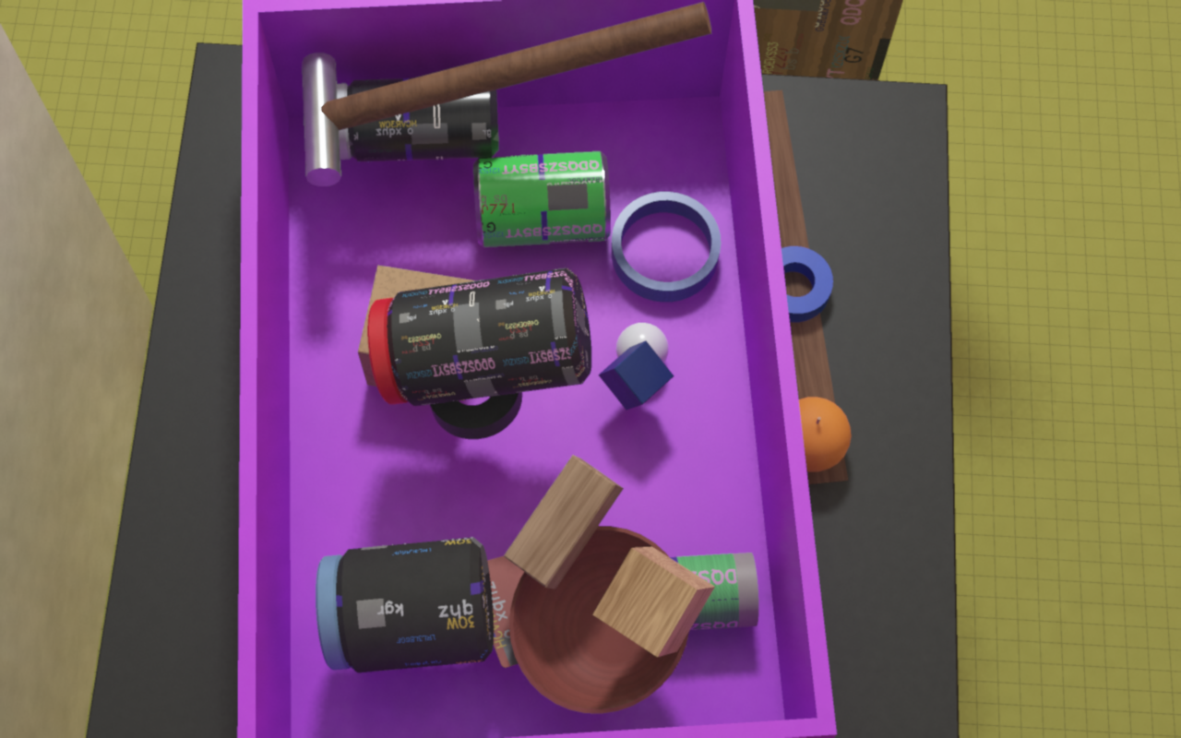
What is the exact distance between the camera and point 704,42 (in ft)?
4.89

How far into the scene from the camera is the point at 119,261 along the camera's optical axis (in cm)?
203.1

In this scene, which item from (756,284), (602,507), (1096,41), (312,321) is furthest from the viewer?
(1096,41)

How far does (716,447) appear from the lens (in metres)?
1.45

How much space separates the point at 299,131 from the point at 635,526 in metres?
0.46

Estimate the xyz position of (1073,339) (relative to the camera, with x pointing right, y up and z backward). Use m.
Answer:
(0.589, 0.037, -2.189)

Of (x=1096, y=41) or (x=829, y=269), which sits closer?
(x=829, y=269)

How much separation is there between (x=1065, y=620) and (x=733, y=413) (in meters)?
0.78

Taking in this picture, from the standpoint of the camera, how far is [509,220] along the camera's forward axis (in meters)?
1.46

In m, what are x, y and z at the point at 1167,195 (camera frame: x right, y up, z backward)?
(0.728, 0.219, -2.263)

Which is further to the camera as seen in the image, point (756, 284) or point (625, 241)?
point (625, 241)

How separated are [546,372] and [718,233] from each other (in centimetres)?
27.3

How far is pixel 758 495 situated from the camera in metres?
1.44

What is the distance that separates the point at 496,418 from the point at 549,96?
342 mm

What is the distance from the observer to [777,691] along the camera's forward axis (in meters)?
1.38

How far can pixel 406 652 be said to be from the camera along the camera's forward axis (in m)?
1.27

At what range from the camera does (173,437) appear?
145.4 centimetres
